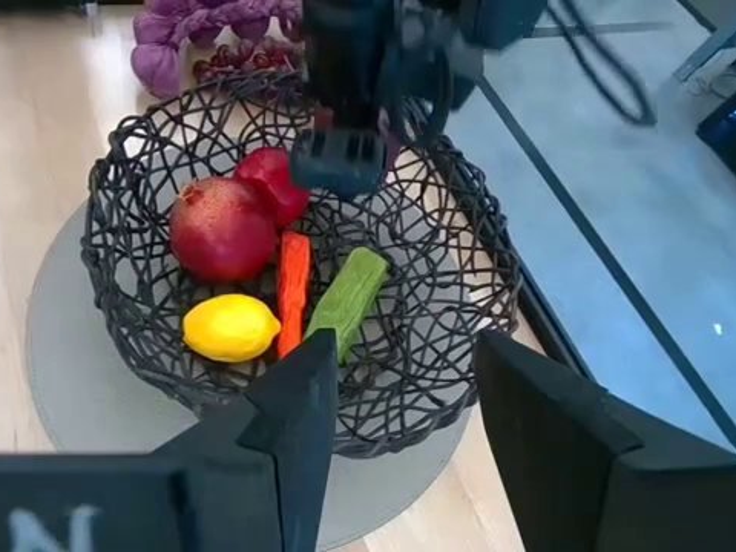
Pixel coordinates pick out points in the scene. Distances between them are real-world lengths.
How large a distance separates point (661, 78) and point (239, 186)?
3.256 meters

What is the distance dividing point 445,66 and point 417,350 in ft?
0.783

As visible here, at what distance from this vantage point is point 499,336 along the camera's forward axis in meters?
0.101

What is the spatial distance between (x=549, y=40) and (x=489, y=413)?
306.2 cm

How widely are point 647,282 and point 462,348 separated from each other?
186.8 cm

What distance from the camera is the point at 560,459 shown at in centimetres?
6.9

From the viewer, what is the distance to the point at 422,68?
11.59 inches

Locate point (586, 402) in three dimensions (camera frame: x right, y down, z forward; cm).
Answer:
(3.1, 1.8, 7.2)

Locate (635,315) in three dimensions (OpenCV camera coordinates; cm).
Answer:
(101.4, 14.8, 189.9)

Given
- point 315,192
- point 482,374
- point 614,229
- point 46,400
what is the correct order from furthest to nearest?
point 614,229 > point 315,192 > point 46,400 > point 482,374

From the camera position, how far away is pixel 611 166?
7.571 feet

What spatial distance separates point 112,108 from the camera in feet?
1.574

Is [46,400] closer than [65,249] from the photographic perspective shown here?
Yes

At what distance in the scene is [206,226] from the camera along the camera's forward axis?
35.6 centimetres

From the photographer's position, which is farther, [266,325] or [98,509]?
[266,325]

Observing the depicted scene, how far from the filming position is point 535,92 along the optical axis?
240.8 centimetres

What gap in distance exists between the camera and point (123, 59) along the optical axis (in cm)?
51.4
